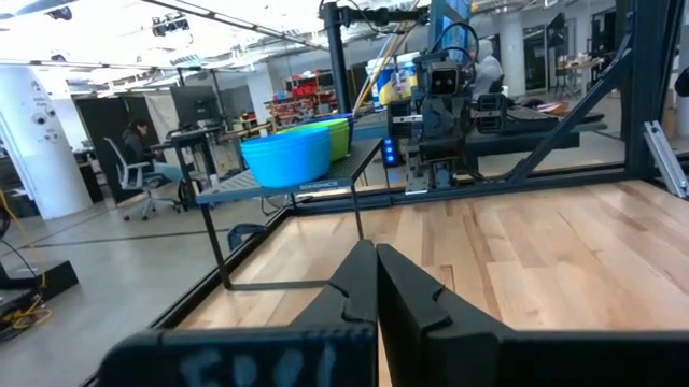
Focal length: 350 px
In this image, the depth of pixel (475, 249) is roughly 0.4 m.
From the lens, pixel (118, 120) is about 4.4 m away.
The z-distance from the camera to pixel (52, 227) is 4.7 m.
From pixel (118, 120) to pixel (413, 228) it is 5.0 m.
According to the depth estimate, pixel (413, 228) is 0.5 m from the camera.
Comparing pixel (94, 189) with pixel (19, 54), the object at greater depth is pixel (94, 189).
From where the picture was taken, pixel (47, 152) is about 4.5 m away.
